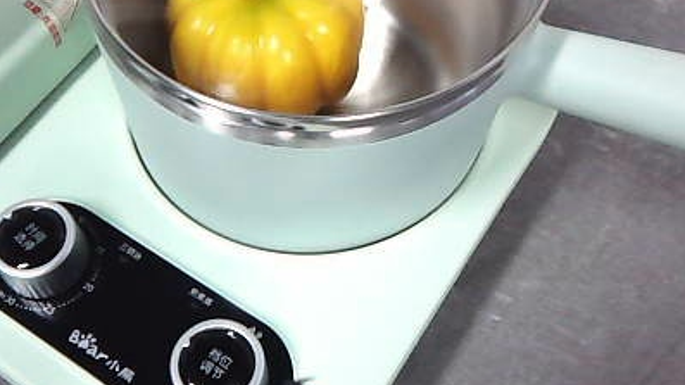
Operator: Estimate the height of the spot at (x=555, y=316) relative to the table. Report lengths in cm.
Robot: 0.0 centimeters
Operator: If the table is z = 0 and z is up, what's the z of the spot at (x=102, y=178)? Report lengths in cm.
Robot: 5.6 centimeters
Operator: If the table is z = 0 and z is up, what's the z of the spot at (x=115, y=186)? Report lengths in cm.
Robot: 5.5 centimeters
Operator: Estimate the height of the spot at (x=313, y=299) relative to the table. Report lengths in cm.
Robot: 5.5 centimeters
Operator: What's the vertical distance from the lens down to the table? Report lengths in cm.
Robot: 33.1 centimeters
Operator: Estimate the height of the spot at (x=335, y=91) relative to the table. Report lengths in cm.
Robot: 7.9 centimeters
